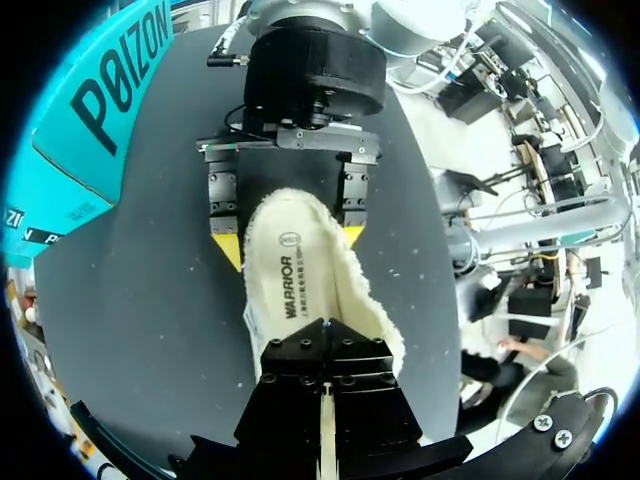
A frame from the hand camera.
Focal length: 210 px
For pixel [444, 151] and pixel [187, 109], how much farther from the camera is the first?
I'd say 129.1 cm.
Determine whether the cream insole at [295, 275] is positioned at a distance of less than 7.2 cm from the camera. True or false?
False
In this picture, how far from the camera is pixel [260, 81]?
It's about 7.4 cm away.
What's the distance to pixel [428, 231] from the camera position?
Around 25.6 cm.
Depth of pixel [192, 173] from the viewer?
About 17.4 cm.
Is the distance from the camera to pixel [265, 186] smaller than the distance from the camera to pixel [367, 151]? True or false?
False
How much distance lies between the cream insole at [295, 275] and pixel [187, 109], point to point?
It's about 24.3 cm.
